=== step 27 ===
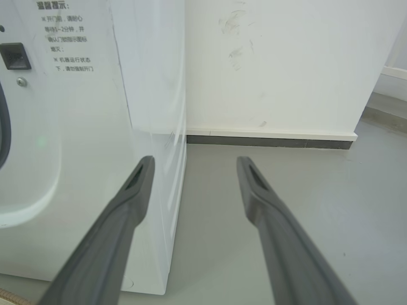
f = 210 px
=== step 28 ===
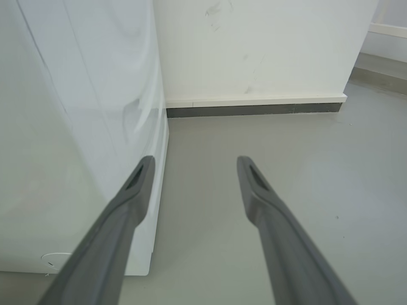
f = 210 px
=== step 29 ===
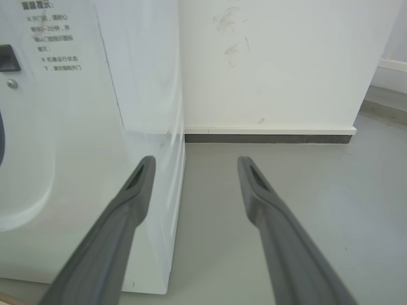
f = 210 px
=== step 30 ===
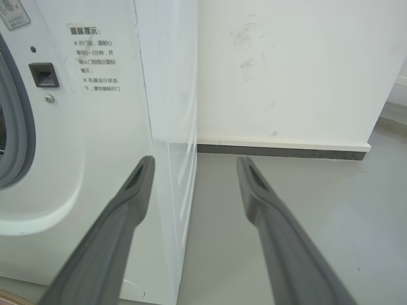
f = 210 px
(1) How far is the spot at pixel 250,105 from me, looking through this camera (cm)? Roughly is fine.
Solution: 81 cm
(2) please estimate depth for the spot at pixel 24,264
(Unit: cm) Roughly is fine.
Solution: 38 cm
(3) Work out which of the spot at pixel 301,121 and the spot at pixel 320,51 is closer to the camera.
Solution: the spot at pixel 320,51
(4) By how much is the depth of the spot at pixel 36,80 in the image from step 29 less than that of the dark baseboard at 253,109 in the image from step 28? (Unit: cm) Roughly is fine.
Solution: 70 cm
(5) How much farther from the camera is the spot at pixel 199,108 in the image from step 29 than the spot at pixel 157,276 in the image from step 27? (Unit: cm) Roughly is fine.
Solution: 47 cm
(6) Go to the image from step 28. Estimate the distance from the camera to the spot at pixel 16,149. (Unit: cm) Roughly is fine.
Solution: 17 cm
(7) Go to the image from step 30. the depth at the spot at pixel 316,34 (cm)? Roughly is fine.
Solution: 67 cm
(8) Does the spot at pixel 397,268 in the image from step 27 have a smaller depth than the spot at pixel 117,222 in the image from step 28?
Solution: nope
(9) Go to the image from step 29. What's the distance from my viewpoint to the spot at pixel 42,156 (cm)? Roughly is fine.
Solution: 23 cm
